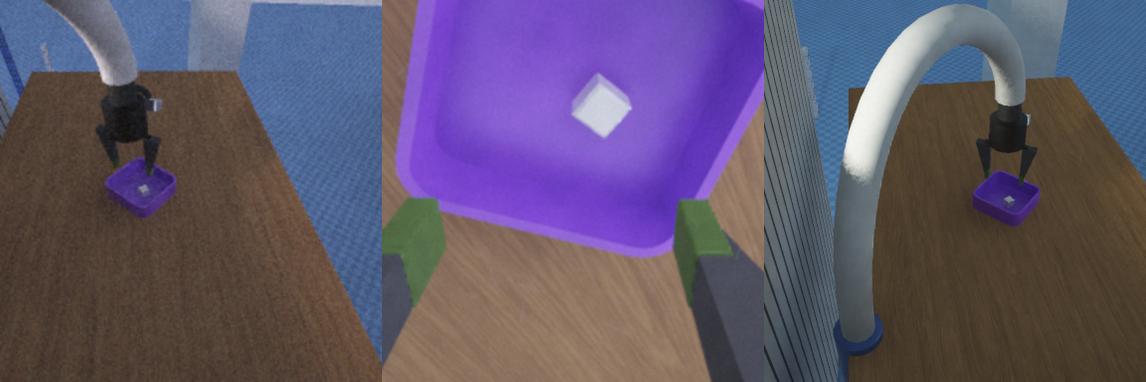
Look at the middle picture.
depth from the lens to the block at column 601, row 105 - 0.18 m
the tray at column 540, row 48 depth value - 0.18 m
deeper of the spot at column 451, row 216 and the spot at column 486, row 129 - the spot at column 451, row 216
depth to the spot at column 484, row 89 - 0.19 m
